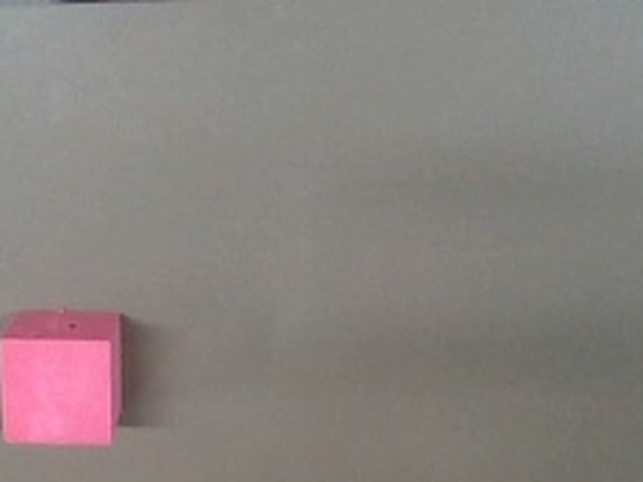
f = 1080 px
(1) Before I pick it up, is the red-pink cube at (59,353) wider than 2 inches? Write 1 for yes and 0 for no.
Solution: 1
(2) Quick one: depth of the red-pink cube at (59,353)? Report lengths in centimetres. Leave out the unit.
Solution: 57.2
